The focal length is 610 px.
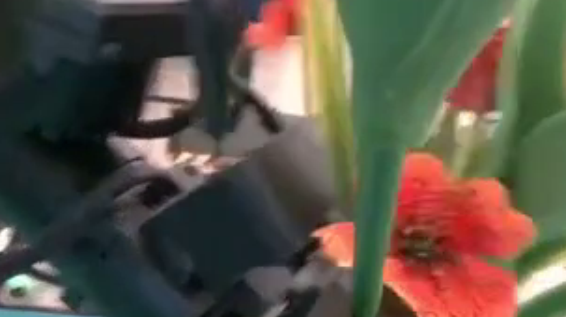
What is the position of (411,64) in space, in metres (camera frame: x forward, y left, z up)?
(0.082, -0.017, 0.012)

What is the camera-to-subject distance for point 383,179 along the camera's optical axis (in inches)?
3.45

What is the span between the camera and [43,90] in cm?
19.1

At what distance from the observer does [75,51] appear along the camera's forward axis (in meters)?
0.181

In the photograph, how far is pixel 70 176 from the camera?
8.14 inches

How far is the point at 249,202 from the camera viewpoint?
0.190 m

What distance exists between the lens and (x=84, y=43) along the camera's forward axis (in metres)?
0.179

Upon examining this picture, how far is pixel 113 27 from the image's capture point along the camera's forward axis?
177 millimetres

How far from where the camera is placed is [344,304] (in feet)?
0.313

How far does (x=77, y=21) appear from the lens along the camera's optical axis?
17.7 centimetres

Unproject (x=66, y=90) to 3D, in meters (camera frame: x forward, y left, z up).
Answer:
(0.189, 0.066, 0.020)
